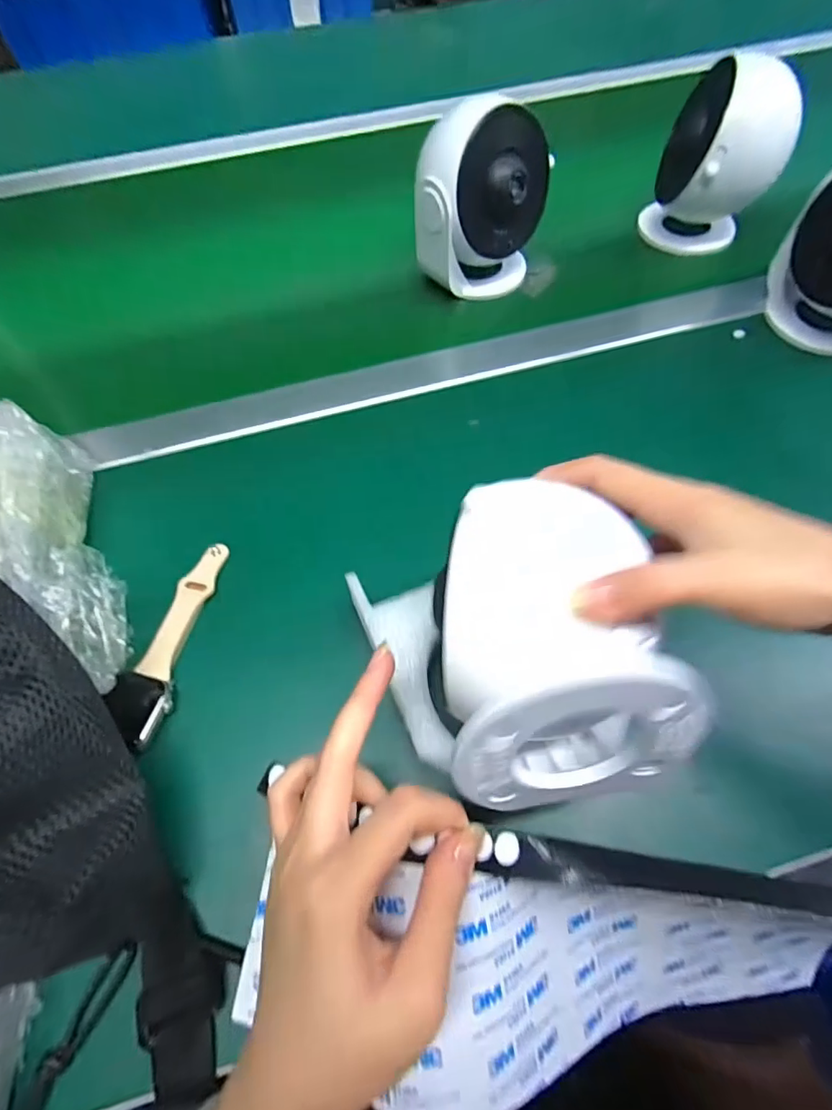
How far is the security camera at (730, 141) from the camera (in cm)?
42.7
